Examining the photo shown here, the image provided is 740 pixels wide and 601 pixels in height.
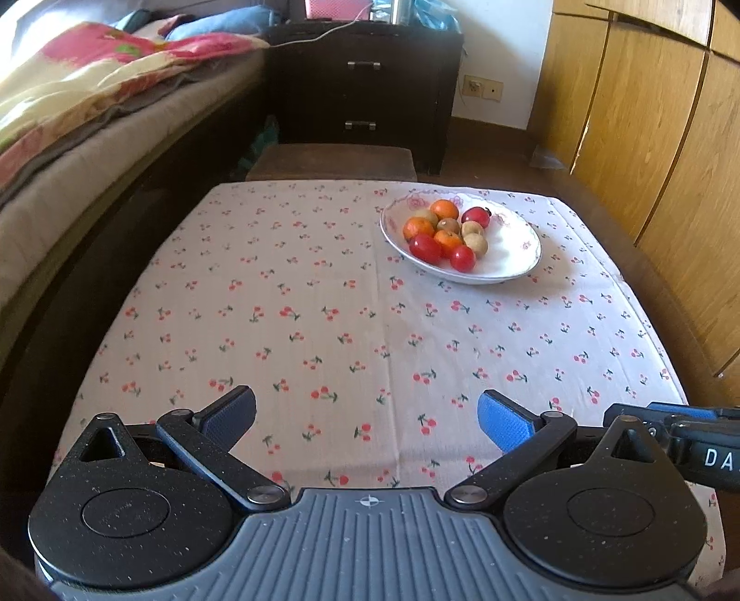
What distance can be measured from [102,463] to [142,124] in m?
0.456

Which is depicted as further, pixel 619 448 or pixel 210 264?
pixel 210 264

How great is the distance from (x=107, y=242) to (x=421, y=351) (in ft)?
1.152

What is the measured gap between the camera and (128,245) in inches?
13.22

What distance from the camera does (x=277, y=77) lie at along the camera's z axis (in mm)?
827

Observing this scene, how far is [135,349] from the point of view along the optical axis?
0.258 meters

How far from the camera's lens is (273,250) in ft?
1.224

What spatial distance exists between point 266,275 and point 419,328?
16.1 cm

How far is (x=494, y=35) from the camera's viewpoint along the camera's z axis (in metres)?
0.981

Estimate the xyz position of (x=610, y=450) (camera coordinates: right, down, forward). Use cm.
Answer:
(6.1, 3.5, 6.7)

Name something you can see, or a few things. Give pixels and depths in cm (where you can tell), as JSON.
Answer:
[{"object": "white floral plate", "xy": [514, 250], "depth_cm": 38.1}, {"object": "bright blanket", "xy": [70, 93]}, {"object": "dark nightstand", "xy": [366, 88], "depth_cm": 86.9}, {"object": "low stool", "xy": [333, 162], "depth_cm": 54.9}]

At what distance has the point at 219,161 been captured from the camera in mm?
612

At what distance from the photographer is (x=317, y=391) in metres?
0.255

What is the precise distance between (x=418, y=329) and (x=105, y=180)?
1.256 feet

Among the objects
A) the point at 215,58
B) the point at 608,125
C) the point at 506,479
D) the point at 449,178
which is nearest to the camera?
the point at 506,479

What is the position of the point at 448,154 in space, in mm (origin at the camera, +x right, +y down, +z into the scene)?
(314, -623, 1237)

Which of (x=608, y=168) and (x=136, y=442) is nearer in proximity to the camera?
(x=136, y=442)

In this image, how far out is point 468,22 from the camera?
0.956 m
